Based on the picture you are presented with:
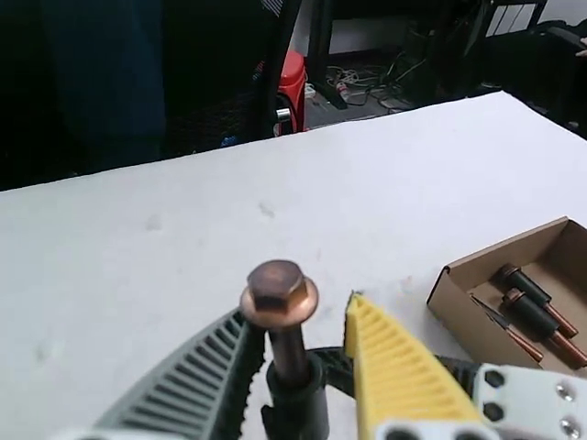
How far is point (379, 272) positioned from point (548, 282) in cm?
15.5

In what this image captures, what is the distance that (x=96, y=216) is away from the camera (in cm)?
41.0

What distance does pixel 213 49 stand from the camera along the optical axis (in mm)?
693

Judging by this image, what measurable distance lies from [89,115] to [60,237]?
0.892 feet

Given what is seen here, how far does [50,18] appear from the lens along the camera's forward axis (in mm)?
510

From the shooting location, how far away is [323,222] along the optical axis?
39.7cm

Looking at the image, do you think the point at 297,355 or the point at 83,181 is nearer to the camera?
the point at 297,355

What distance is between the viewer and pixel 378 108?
2022 millimetres

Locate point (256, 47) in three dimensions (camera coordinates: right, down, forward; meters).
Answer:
(-0.069, -0.313, 0.742)

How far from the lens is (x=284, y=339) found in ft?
0.383

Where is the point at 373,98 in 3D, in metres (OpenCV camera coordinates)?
(0.399, -0.628, 2.102)

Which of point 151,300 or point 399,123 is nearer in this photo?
point 151,300

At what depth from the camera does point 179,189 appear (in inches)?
17.25

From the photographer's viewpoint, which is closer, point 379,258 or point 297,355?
point 297,355

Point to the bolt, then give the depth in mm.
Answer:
(280,294), 107 mm

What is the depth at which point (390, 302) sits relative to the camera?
33.3 centimetres

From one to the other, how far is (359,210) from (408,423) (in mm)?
342

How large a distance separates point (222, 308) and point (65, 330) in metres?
0.118
